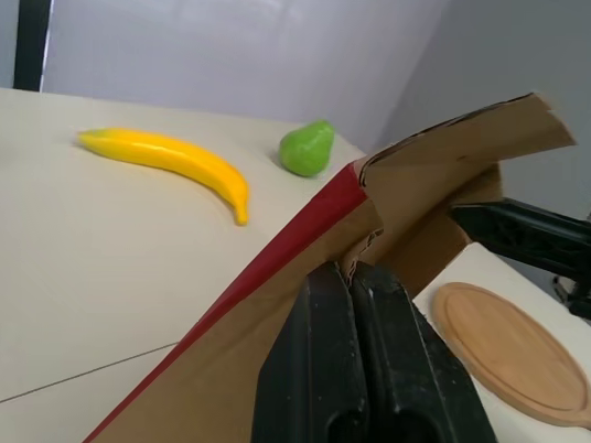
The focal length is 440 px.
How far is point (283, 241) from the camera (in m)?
0.11
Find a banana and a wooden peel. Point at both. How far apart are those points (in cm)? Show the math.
Banana: at (141, 148), depth ≈ 47.4 cm
Wooden peel: at (506, 349), depth ≈ 47.9 cm
Gap in the image plane ≈ 45.6 cm
Depth gap = 47.9 − 47.4 = 0.5 cm
Distance = √(gap in the image plane² + depth gap²) = √(45.6² + 0.5²) = 45.6 cm
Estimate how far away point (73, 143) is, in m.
0.46
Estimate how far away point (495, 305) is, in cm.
55.5
